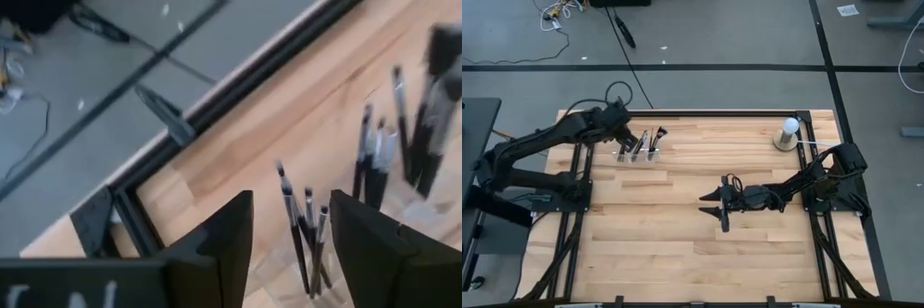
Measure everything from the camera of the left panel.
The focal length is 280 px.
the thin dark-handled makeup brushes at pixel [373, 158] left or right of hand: right
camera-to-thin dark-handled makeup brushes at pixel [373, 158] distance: 0.192 m
